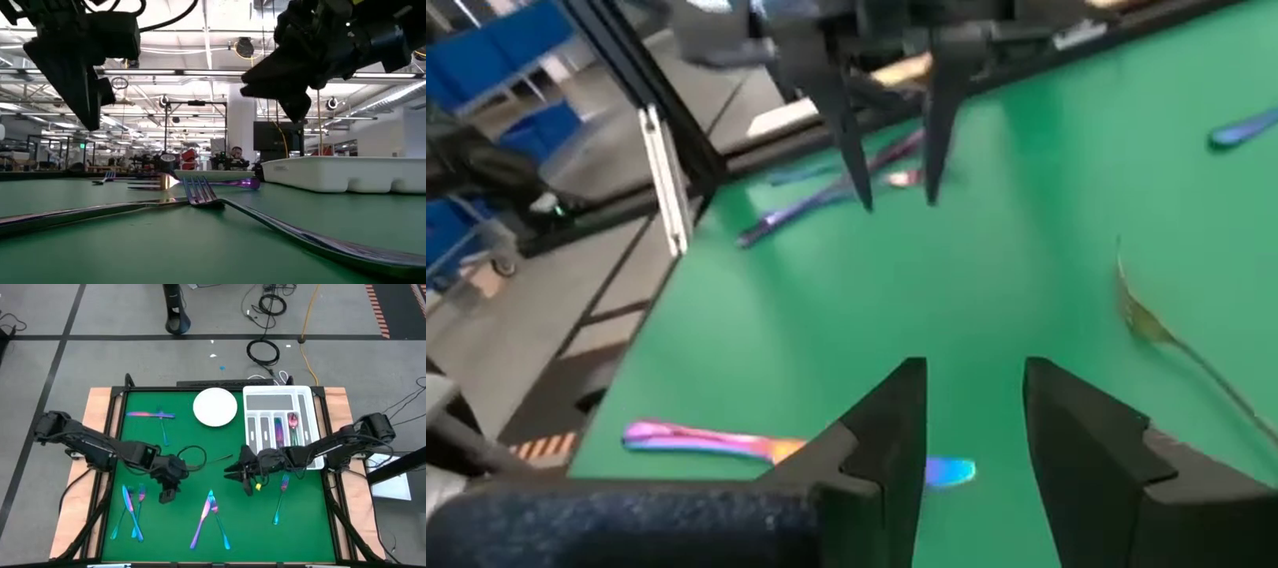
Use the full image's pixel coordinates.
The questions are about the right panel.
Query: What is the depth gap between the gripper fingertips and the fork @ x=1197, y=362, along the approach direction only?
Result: Projected onto the approach axis, the distance from the fingertips to the fork @ x=1197, y=362 comes to 112 millimeters.
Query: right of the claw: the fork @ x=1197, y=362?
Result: yep
